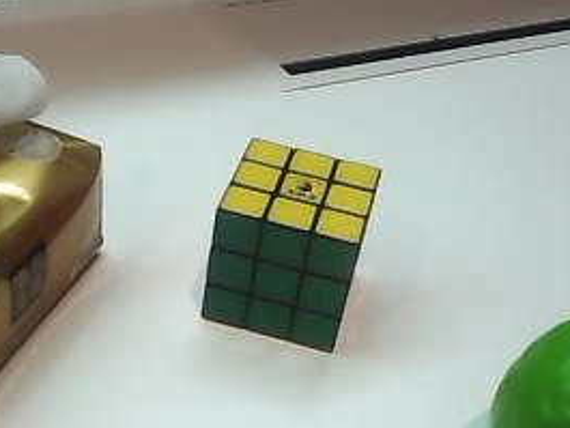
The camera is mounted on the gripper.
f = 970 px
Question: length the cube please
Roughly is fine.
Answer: 0.08 m

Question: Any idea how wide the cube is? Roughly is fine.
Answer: 0.06 m

